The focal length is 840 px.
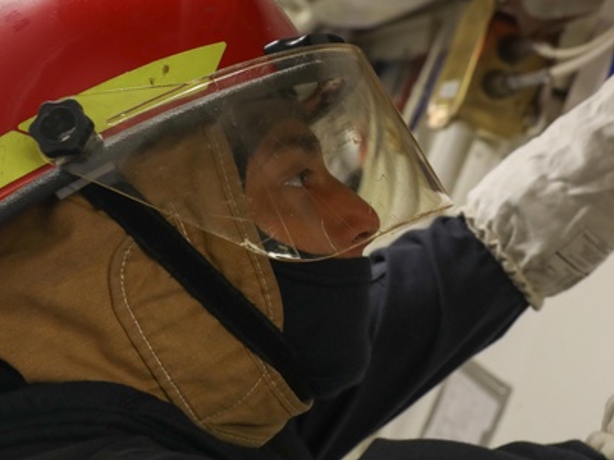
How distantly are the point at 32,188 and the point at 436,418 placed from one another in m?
1.19

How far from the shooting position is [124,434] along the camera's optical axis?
79 cm

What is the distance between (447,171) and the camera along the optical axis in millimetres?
2131

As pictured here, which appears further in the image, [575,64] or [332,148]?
[575,64]

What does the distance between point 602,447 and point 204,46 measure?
559mm

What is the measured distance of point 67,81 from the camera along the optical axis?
0.88 metres

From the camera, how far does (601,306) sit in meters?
1.31

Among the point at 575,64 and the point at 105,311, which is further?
the point at 575,64

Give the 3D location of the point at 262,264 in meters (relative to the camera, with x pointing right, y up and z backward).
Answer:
(-0.04, -0.03, -0.90)

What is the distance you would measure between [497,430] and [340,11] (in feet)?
4.08

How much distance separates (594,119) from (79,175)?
572 mm

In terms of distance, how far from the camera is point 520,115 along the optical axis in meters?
1.79

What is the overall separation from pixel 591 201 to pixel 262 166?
40 cm

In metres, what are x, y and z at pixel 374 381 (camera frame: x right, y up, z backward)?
(0.09, -0.20, -1.15)

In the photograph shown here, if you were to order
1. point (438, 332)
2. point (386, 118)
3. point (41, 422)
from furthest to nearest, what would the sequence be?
point (438, 332) → point (386, 118) → point (41, 422)

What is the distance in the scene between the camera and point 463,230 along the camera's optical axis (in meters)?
1.13

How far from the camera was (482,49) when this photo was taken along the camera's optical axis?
5.92 feet

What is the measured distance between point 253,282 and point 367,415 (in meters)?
0.38

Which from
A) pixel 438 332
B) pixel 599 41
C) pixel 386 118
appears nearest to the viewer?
pixel 386 118

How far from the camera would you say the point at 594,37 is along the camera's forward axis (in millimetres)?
1645

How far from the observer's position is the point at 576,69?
1582mm

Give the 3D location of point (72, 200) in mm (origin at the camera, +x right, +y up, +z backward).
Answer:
(-222, 32, -882)
